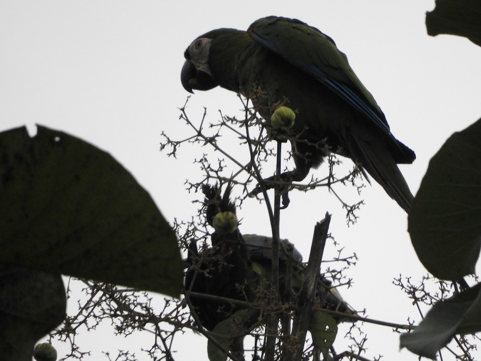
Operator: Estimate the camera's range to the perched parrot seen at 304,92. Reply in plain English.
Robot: The perched parrot seen at 304,92 has a depth from the camera of 39.9 in.
